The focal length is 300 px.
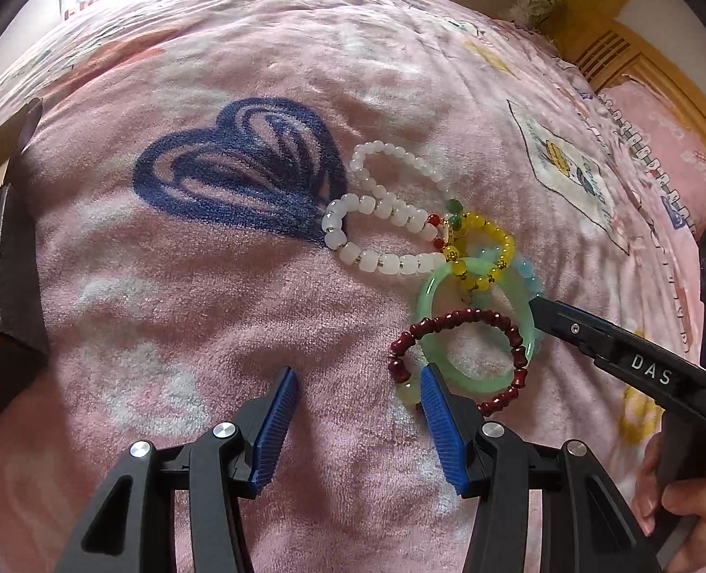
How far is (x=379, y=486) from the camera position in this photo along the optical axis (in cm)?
10.2

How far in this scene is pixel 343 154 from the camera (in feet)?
0.548

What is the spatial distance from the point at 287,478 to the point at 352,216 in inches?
5.10

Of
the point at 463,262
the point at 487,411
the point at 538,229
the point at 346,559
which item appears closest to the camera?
the point at 346,559

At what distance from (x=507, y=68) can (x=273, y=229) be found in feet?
1.865

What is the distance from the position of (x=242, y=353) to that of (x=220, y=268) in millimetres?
39

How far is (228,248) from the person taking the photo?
0.409ft

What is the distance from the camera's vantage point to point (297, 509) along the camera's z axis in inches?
3.54

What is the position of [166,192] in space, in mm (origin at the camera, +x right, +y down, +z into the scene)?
(-94, -49, 125)

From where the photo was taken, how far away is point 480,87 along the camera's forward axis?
10.81 inches

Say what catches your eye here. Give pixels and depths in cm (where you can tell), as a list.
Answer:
- wooden headboard [649,68]
- white bead bracelet [383,231]
- green jade bangle [474,376]
- pink pillow [672,131]
- pink blanket [213,309]: 11.4 cm
- yellow bead bracelet [480,251]

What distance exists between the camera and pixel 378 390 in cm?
12.1

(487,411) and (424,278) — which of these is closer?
(487,411)

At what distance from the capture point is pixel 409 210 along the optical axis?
6.69 inches

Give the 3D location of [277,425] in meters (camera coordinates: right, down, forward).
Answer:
(-0.024, 0.044, 0.085)

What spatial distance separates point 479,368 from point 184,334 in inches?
5.47

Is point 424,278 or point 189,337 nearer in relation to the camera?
point 189,337

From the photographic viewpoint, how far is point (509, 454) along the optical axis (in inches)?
2.41
